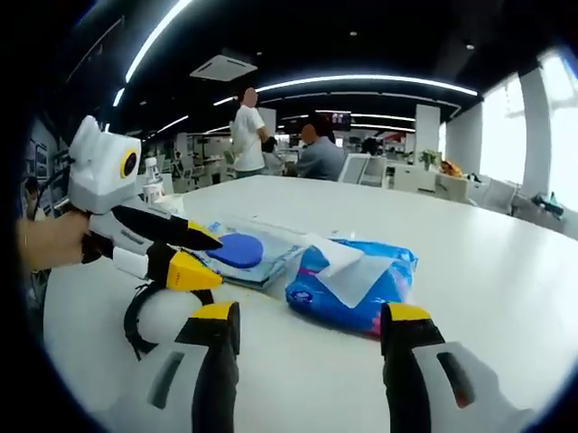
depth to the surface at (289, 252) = 28.1 centimeters.
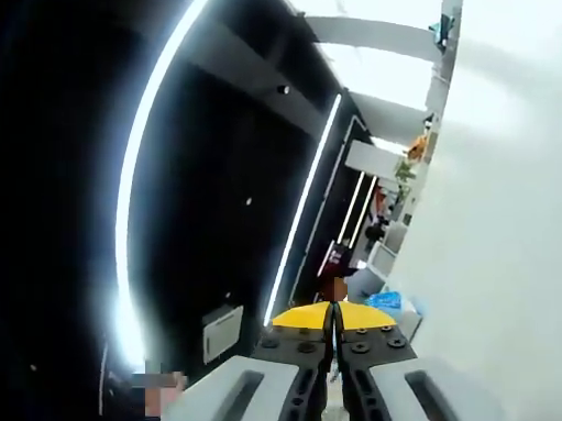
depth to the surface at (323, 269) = 354.4 centimeters.
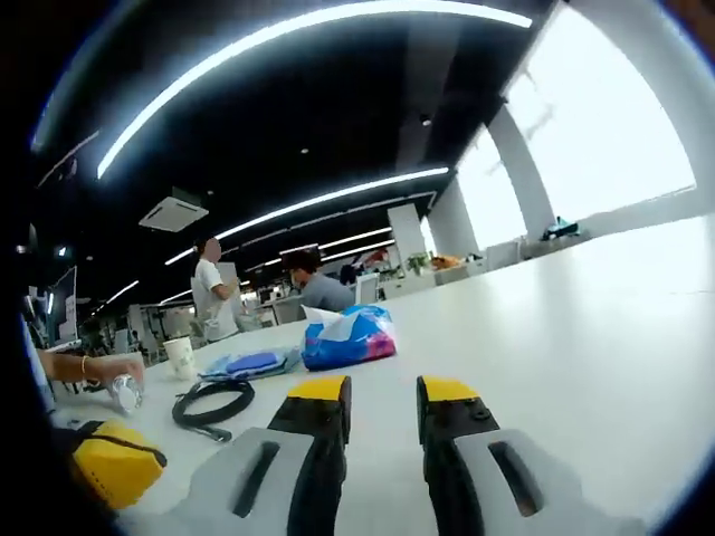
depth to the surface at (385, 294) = 317.2 centimeters.
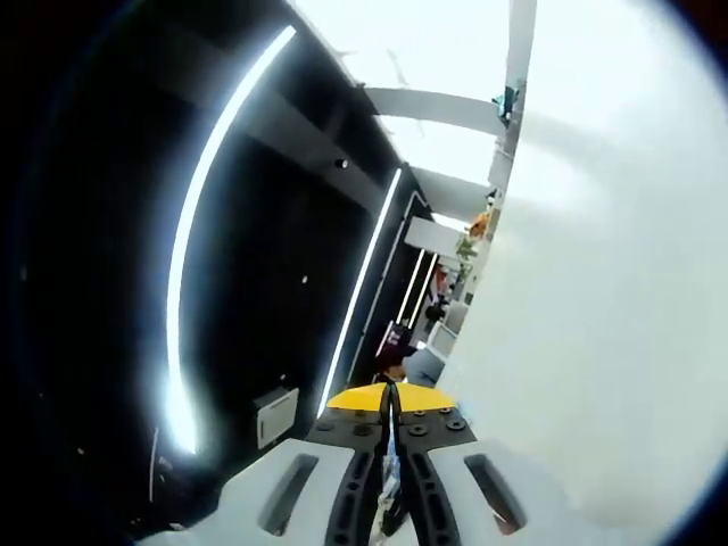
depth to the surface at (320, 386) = 435.4 centimeters.
